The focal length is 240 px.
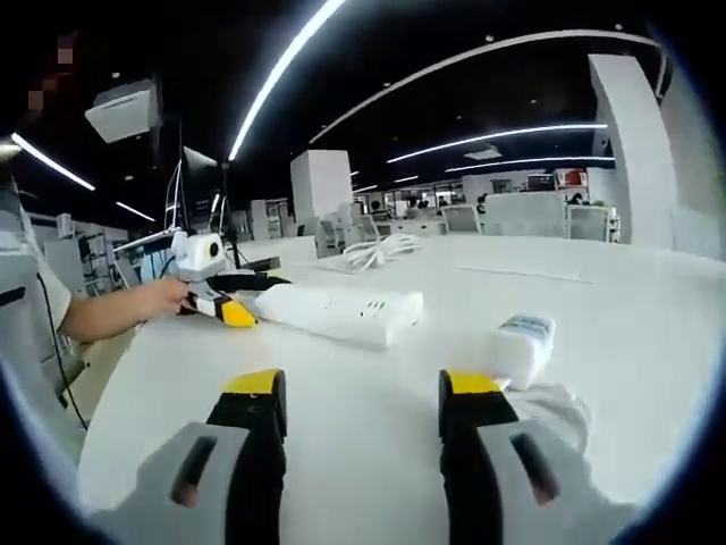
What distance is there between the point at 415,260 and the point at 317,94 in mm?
3278

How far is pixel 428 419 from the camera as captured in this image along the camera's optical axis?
116mm

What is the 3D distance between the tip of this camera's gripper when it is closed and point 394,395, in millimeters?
33

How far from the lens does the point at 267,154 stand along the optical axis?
419.7cm

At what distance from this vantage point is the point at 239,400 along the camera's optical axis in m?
0.079

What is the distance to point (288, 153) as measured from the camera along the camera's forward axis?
172.06 inches

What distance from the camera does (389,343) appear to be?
210 mm

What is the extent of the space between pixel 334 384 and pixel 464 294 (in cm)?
22.5

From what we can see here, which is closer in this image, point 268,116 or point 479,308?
point 479,308

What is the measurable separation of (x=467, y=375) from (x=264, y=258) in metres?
2.205

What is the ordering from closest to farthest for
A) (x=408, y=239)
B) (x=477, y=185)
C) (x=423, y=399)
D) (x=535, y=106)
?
(x=423, y=399) < (x=408, y=239) < (x=535, y=106) < (x=477, y=185)

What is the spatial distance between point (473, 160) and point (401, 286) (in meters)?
5.116

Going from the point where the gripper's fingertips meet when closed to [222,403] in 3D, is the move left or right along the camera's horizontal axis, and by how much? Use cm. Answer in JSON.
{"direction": "left", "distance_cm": 6.8}

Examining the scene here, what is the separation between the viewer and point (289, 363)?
194mm

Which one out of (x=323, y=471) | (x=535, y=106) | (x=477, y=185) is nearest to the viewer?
(x=323, y=471)

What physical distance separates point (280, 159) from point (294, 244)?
3.299 meters

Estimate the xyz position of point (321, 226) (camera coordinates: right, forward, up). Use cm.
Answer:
(-66.3, 381.4, 73.6)

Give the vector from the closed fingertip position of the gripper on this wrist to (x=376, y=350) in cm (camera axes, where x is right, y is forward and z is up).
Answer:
(0.1, 7.8, -1.5)

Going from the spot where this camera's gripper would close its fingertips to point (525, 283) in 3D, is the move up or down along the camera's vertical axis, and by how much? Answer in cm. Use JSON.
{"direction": "up", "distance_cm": 3.7}

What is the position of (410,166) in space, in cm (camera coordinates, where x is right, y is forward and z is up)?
(104.8, 484.6, 231.9)

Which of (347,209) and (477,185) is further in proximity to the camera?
(477,185)

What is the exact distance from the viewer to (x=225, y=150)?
349.3cm

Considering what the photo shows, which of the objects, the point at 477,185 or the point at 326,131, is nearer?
the point at 326,131

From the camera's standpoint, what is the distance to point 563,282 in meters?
0.281

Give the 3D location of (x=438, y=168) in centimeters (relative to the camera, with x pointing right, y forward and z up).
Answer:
(163.3, 463.5, 221.6)

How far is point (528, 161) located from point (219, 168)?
5.167 meters

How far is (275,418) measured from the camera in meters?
0.074
